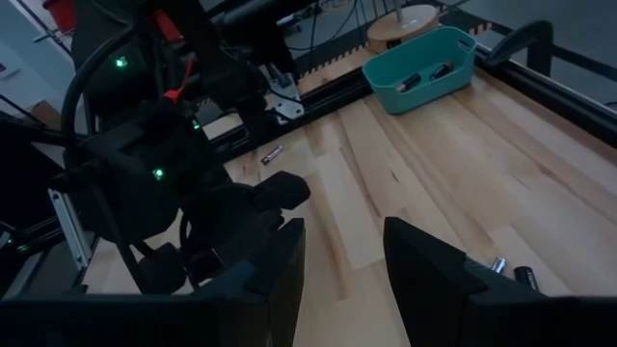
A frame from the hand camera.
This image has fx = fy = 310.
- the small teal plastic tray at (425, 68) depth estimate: 52.4 cm
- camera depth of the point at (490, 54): 44.9 cm
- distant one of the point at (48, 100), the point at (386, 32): the point at (48, 100)
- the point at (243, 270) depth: 6.9 cm
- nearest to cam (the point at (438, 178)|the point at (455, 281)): the point at (455, 281)
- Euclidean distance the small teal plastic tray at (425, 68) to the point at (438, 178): 24.1 cm
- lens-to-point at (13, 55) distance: 341.1 cm
